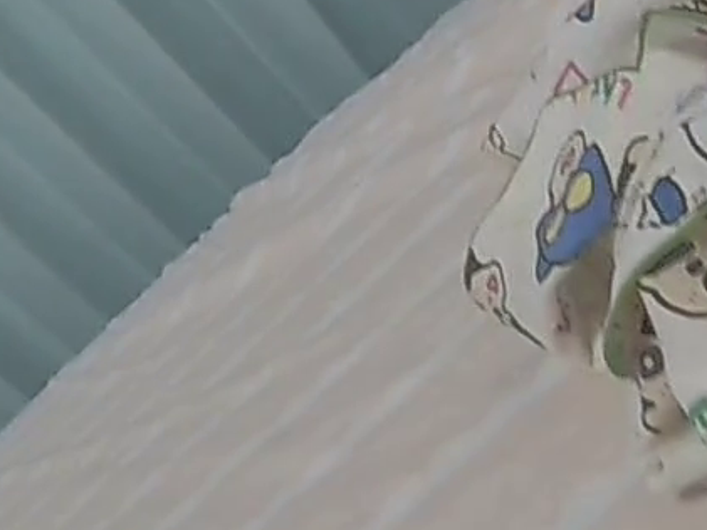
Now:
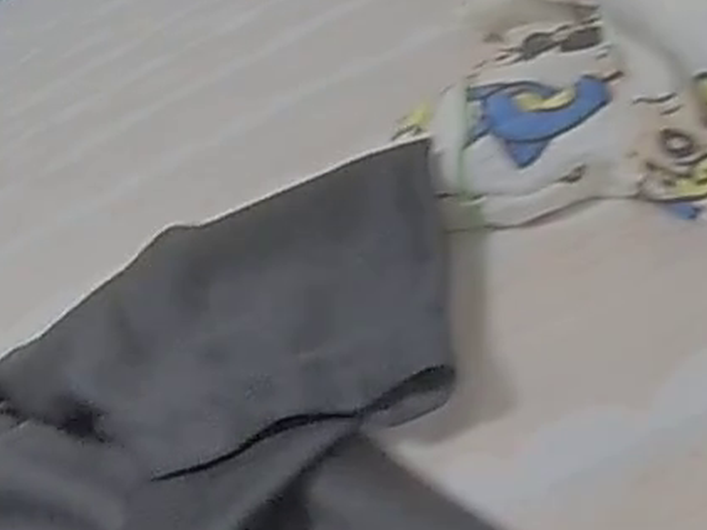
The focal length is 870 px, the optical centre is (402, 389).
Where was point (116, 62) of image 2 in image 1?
out of view
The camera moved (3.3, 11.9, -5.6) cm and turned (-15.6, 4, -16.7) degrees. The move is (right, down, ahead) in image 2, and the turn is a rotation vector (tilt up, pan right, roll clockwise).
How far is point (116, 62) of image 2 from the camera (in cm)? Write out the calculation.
Same point in image 1: out of view, so can't triangulate
Depth ≈ 52.3 cm
